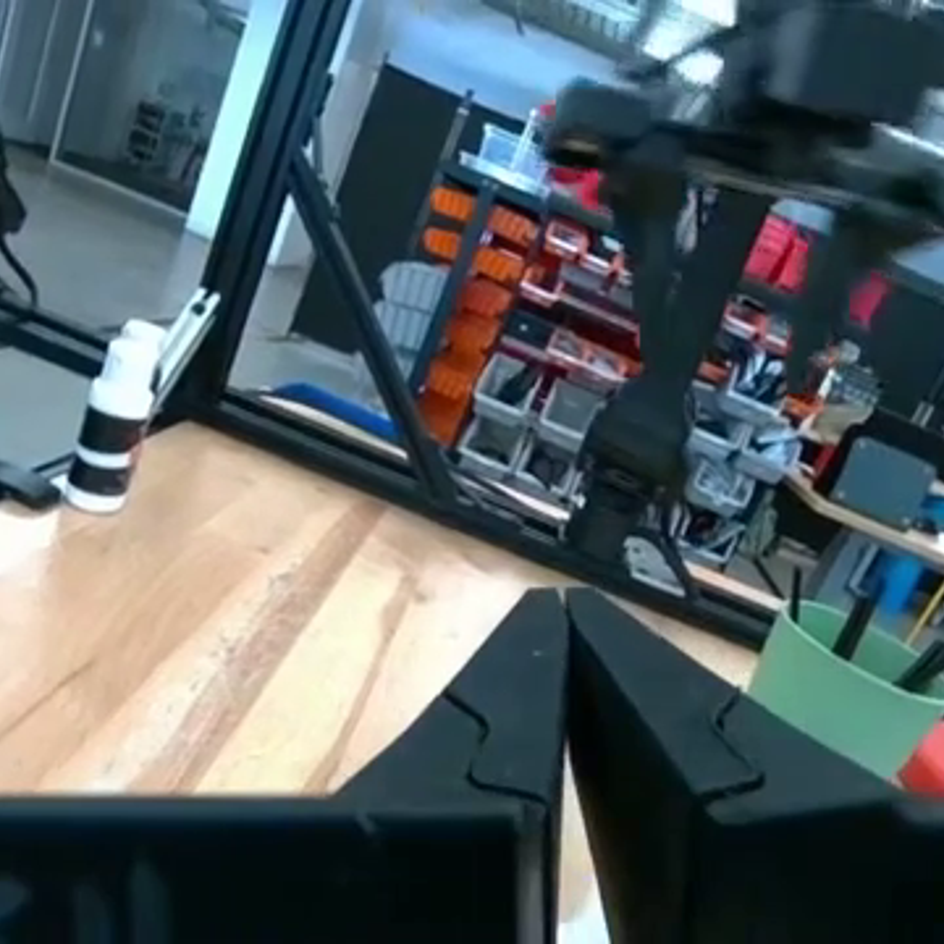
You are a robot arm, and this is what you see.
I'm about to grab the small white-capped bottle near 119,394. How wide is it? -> 3.4 cm
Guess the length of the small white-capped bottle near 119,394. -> 10.4 cm
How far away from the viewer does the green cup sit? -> 37.4 cm
